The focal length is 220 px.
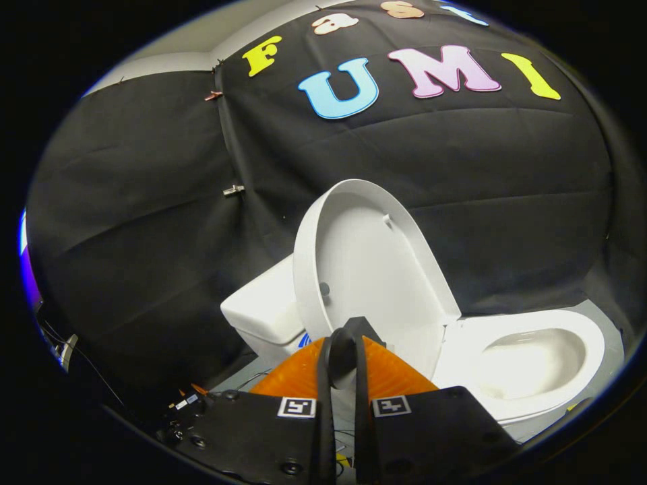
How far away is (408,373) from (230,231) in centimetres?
115.2

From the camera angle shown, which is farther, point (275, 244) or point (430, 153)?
point (275, 244)

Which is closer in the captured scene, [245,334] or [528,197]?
[245,334]

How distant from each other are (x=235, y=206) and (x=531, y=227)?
1354 mm

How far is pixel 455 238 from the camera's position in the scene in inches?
27.93

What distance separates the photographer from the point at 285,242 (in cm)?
114.2

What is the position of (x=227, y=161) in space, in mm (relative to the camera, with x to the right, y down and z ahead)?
(-541, -516, 1072)

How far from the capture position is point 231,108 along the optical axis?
96.1 cm

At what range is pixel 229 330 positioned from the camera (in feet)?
3.479

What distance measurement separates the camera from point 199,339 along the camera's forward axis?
933 millimetres

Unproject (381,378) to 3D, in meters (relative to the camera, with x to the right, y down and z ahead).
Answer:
(0.027, 0.076, 0.086)

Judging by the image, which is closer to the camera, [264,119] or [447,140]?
[447,140]

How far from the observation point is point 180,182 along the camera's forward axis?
2.933ft

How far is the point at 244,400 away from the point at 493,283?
0.952 m

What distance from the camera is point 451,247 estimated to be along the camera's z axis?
2.390 ft

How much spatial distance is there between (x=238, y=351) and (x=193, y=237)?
76.9 centimetres

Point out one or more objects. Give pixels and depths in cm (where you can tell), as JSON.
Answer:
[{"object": "white toilet lid", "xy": [374, 269]}, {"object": "tank", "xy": [265, 310], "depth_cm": 16.8}]

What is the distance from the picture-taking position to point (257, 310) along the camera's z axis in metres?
0.172
